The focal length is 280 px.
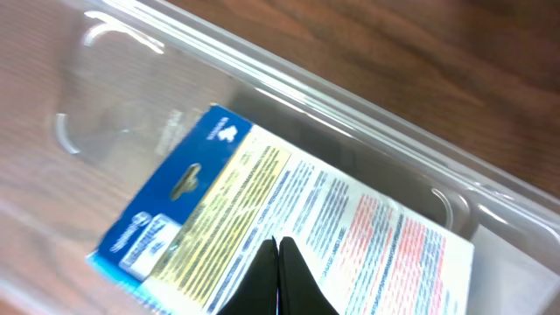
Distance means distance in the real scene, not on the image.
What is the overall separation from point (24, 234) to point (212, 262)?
0.21m

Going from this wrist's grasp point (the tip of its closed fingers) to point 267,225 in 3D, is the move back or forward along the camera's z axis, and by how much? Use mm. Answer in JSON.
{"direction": "forward", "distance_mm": 45}

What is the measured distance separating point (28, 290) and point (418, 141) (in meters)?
0.33

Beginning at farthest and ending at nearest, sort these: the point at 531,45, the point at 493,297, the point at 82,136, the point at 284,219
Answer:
1. the point at 82,136
2. the point at 493,297
3. the point at 531,45
4. the point at 284,219

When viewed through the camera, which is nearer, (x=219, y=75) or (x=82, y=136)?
(x=219, y=75)

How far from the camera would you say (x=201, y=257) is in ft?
0.43

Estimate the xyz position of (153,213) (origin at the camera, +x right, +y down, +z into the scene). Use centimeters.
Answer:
(-5.9, 2.7, 13.4)

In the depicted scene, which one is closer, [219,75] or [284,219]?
[284,219]

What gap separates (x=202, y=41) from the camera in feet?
0.63

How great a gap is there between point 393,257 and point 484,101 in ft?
0.36

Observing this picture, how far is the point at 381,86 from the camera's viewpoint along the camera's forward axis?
178mm

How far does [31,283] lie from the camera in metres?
0.24

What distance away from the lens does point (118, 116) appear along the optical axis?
20.7 centimetres

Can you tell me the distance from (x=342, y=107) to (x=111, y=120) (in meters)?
0.17

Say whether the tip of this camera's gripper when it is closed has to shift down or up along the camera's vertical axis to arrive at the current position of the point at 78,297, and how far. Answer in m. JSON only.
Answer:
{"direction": "down", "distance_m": 0.082}

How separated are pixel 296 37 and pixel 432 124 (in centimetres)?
10.2

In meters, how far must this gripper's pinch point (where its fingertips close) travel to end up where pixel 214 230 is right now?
0.05

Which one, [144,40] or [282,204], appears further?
[144,40]

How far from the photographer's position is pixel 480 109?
17.1 centimetres

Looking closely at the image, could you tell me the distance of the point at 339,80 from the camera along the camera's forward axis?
0.593 ft

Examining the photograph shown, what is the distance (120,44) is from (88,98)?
4.7cm

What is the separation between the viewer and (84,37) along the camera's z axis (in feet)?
0.67

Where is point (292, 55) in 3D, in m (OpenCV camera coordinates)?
(0.010, -0.065, 0.183)

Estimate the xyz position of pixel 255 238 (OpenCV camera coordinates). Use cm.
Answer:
(-1.1, 4.0, 13.7)

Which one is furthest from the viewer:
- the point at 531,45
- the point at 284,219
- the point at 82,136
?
the point at 82,136

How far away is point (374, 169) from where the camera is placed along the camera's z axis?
0.18 meters

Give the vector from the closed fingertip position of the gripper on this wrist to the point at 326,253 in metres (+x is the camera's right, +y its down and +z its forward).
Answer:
(0.024, 0.013, 0.044)
